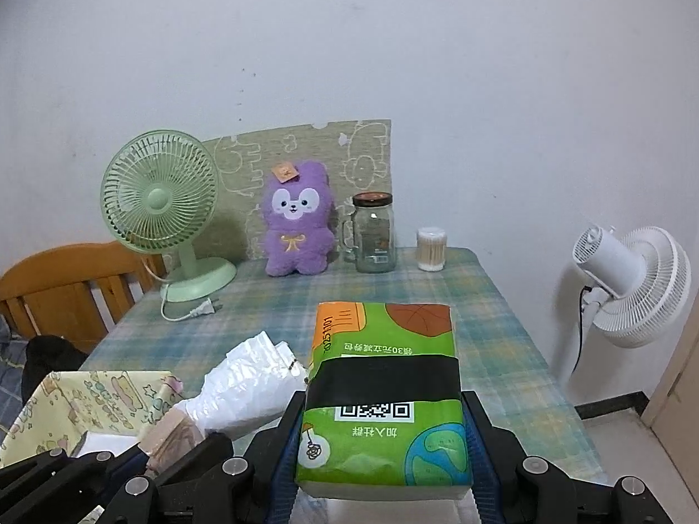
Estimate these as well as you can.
1. I'd like to know the width of the tissue pack. Reply in plain English.
That'd be about 48 millimeters.
2. Give me the depth of the white fan. Reply in plain English.
567 millimeters from the camera.
3. Depth-wise, the purple plush or the tissue pack: which comes first? Reply in plain English.
It's the tissue pack.
